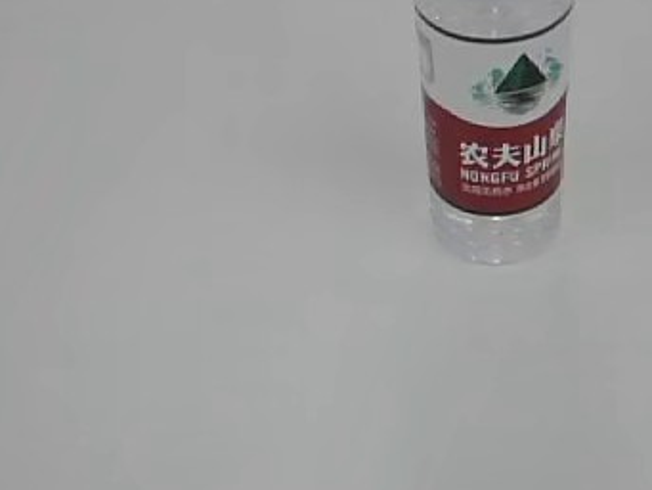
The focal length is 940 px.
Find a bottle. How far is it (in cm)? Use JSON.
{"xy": [496, 106], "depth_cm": 37.3}
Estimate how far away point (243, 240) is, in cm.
46.0
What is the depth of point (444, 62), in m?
0.365
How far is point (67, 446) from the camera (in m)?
0.391
